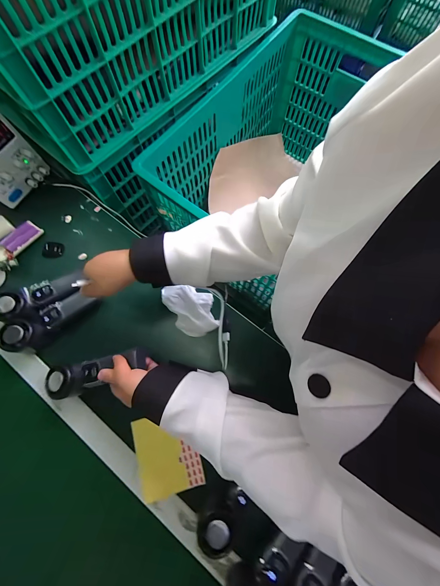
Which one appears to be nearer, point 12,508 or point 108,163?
point 108,163

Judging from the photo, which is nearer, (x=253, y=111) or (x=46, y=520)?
(x=253, y=111)

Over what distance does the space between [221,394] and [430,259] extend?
0.845ft

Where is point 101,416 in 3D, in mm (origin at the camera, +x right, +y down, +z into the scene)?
(-206, 214, 401)

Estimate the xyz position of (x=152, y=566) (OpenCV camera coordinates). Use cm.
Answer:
(-24.6, 99.7, 84.1)

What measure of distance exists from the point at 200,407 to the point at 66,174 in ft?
1.904

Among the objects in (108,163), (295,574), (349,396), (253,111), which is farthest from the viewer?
(253,111)

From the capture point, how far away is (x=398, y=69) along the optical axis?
0.405 ft

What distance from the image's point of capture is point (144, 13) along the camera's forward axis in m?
0.385

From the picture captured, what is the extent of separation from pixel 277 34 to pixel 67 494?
1.907 meters

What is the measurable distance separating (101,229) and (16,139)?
217 millimetres

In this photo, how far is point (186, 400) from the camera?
0.943ft

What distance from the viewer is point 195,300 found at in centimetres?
44.0

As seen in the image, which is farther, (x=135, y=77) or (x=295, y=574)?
(x=135, y=77)

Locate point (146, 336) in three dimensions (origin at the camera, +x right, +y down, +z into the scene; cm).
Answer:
(-15.5, 9.2, 48.7)

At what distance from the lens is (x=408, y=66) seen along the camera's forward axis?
0.121m

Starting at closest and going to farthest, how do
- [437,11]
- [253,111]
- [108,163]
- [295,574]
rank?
[295,574] → [108,163] → [253,111] → [437,11]

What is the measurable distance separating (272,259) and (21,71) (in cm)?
43.2

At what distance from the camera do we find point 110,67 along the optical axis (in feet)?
1.308

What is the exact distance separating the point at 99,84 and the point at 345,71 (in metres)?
0.670

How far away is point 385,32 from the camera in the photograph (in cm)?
106.8

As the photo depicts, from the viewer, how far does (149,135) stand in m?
0.535

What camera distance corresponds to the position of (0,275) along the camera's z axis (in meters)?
0.459
